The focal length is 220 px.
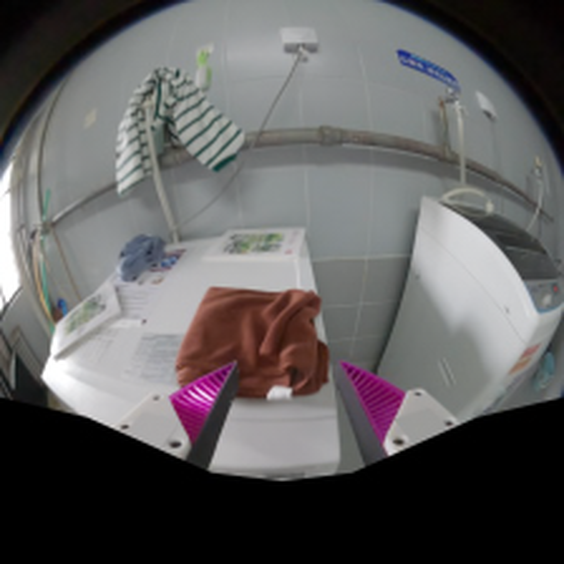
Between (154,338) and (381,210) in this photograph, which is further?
(381,210)

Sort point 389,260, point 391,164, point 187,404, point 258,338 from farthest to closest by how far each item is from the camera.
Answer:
point 389,260 → point 391,164 → point 258,338 → point 187,404

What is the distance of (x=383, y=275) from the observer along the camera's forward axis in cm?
75.0

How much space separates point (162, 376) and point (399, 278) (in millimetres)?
804

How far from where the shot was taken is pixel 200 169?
556mm

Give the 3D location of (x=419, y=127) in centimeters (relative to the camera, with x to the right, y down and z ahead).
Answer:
(42.9, -48.3, 44.8)

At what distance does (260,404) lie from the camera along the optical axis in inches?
8.35

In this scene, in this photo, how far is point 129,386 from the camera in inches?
8.78

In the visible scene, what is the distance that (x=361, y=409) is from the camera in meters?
0.091

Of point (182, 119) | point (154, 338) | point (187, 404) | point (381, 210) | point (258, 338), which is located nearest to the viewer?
point (187, 404)

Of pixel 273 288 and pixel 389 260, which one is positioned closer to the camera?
pixel 273 288

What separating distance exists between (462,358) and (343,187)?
1.818 ft

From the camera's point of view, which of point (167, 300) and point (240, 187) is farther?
point (240, 187)

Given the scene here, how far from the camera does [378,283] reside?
0.769 metres

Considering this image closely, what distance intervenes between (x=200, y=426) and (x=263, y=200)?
61.7 cm

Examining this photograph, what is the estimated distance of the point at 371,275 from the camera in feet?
2.462

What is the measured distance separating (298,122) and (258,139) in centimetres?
15.0

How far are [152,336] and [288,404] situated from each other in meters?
0.247

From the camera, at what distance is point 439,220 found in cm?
42.5

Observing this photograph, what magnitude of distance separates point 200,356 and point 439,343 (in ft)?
1.769

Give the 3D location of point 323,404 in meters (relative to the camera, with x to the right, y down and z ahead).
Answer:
(0.044, 0.130, 0.206)

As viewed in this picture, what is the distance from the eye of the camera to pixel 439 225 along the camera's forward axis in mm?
430

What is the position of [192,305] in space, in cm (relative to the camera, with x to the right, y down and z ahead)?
(-16.2, 4.4, 37.3)
